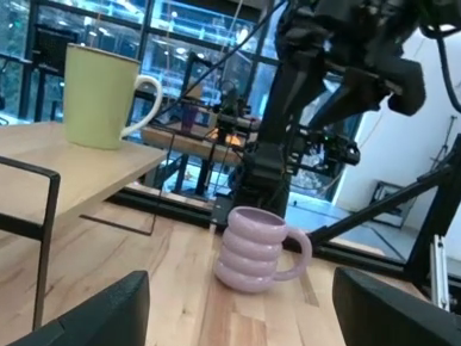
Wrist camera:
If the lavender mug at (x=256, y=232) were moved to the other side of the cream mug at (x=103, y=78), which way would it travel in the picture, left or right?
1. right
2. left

2.

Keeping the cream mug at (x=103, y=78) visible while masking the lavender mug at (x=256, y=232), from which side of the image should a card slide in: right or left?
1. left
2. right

2.

